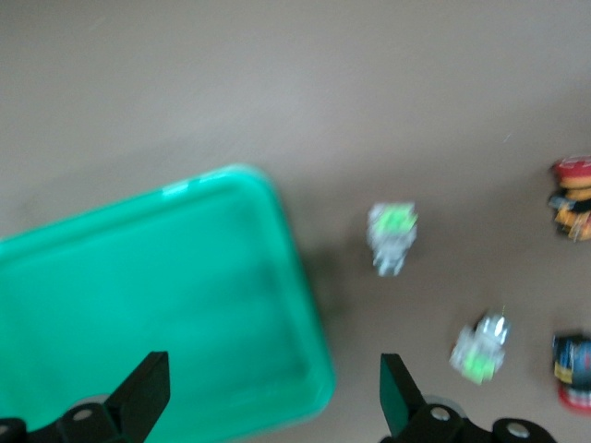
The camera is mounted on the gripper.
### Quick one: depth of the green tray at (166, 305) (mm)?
371 millimeters

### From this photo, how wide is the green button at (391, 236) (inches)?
1.8 inches

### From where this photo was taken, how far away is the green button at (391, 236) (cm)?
34.5 centimeters

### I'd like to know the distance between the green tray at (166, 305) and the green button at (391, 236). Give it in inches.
9.4 inches

